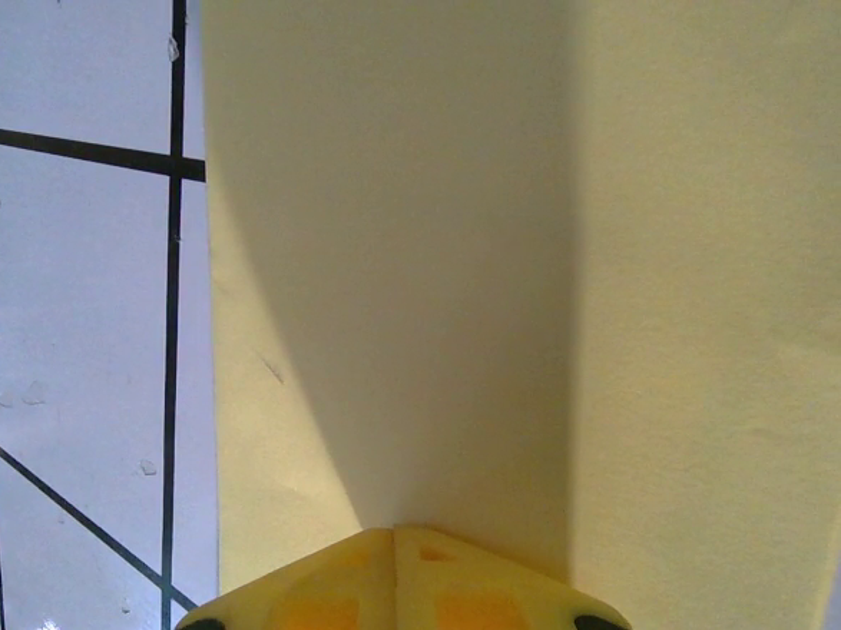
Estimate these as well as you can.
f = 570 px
What's the horizontal offset of the paper at (497,258) from the tool tip in this view? In inches, please.
0.5 inches to the right
In the direction the gripper is pointing, how far off is the paper at (497,258)? In inches, please.
approximately 0.2 inches
Where does the paper at (497,258) lie vertically with respect to the gripper's line of approach, according to the wrist camera? In inches, please.
2.0 inches up
